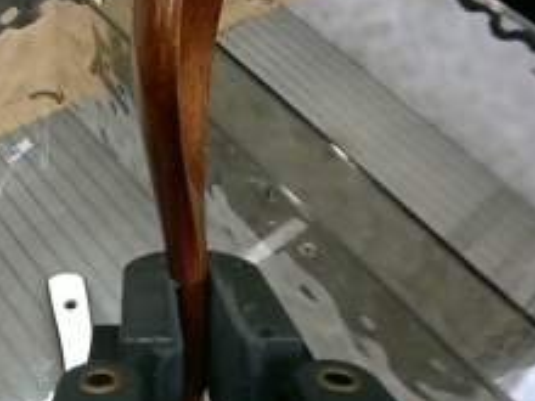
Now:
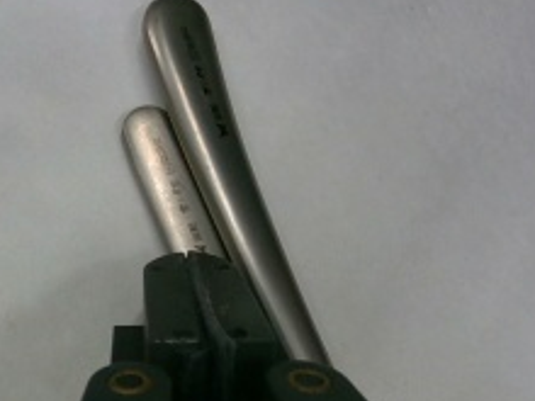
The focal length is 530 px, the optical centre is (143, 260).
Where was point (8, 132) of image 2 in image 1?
out of view
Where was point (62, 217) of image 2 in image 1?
out of view
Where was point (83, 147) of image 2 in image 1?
out of view
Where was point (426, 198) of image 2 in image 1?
out of view
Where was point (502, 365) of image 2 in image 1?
out of view
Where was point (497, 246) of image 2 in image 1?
out of view
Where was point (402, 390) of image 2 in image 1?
out of view
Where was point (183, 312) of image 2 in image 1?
on the gripper
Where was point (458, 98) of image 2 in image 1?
out of view
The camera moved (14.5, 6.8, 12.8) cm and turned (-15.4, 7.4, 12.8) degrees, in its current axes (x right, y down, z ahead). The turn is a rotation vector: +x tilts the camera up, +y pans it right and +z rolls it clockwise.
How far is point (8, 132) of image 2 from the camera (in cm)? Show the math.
Match in image 1: out of view, so can't triangulate
Estimated depth: about 11.7 cm
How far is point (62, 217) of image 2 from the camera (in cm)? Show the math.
Match in image 1: out of view, so can't triangulate
Estimated depth: about 11.4 cm
